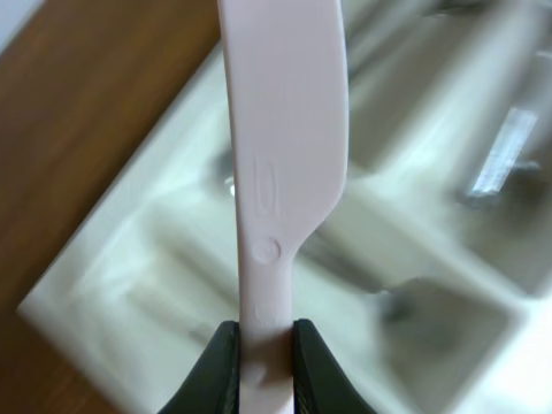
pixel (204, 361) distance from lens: 7cm
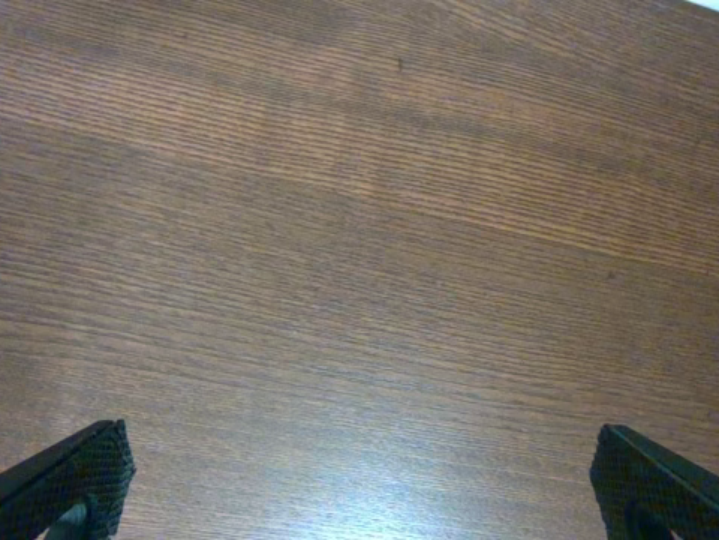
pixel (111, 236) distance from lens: 23cm
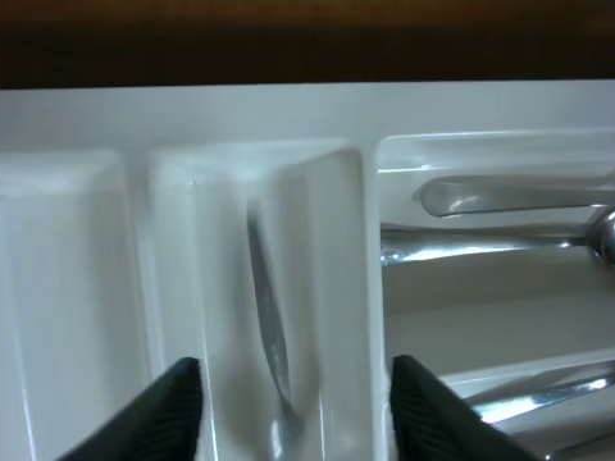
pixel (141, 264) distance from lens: 17cm
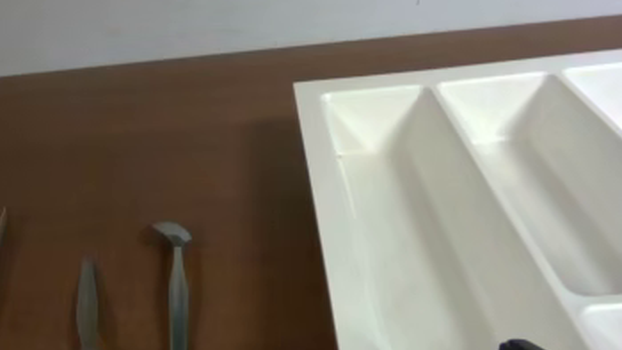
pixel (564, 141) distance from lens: 41cm
